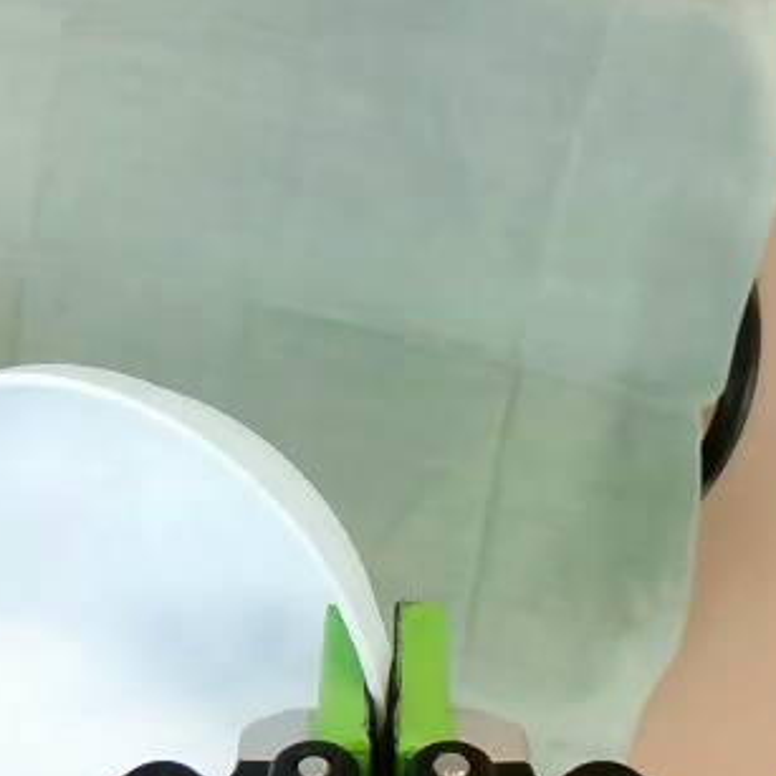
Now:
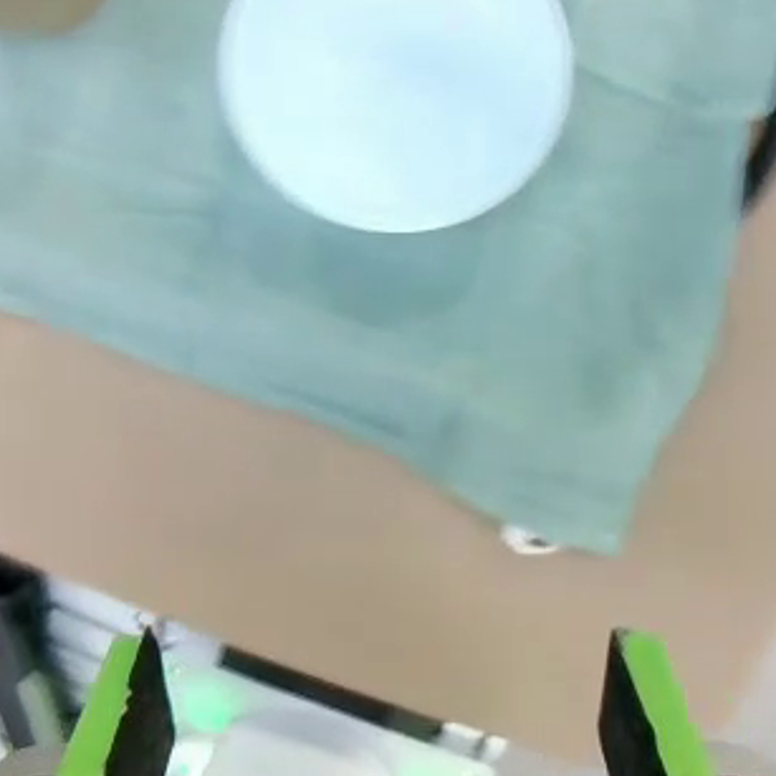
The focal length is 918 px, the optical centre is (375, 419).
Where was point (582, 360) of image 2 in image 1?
[566, 645]
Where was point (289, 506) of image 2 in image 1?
out of view
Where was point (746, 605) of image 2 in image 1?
out of view
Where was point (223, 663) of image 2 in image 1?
out of view
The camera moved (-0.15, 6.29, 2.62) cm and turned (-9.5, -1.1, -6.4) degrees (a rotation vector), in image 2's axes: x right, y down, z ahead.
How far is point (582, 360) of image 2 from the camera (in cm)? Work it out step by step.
Same point in image 1: (566, 645)
Lens distortion: too large to triangulate
Depth by eye ≈ 34.6 cm
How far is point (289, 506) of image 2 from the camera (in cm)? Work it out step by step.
Same point in image 1: out of view, so can't triangulate
Depth by eye ≈ 40.6 cm
